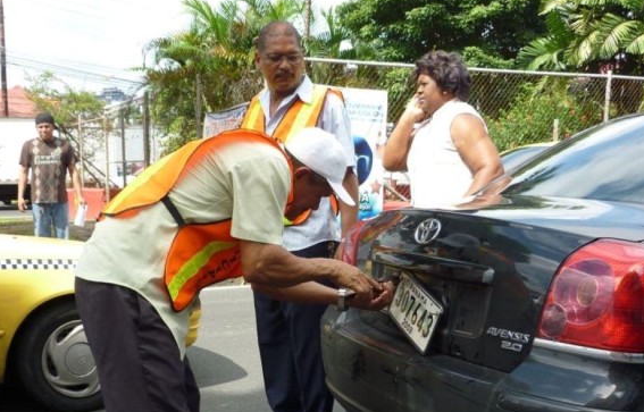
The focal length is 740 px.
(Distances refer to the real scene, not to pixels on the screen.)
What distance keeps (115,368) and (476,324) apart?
1.05m

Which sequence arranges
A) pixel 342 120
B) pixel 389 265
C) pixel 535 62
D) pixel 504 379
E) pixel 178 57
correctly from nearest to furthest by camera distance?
1. pixel 504 379
2. pixel 389 265
3. pixel 342 120
4. pixel 178 57
5. pixel 535 62

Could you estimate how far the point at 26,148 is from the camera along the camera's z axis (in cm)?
800

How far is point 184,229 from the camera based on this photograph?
212cm

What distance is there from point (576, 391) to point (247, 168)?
3.42 ft

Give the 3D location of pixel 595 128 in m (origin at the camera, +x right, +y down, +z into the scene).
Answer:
(1.13, -0.32, 3.06)

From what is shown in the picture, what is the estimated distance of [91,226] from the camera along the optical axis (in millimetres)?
12912

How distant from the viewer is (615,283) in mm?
1866

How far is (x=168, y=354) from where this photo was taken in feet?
6.94

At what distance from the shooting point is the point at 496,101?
9.74m

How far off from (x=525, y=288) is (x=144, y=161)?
9534mm

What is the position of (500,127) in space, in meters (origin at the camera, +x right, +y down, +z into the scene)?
(2.35, -1.03, 9.73)

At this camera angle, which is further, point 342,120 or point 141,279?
point 342,120

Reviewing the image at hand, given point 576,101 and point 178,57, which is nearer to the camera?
point 576,101

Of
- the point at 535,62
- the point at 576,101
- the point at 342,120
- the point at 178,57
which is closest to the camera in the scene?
the point at 342,120

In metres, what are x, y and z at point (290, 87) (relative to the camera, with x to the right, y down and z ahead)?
(-0.14, -0.52, 3.28)

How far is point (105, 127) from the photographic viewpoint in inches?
510

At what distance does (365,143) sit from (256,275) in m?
5.14

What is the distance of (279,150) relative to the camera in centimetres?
215

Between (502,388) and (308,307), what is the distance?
1321 millimetres

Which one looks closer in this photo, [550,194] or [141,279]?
[141,279]

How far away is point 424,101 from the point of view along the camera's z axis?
3645 millimetres

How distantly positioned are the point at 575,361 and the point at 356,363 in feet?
2.87
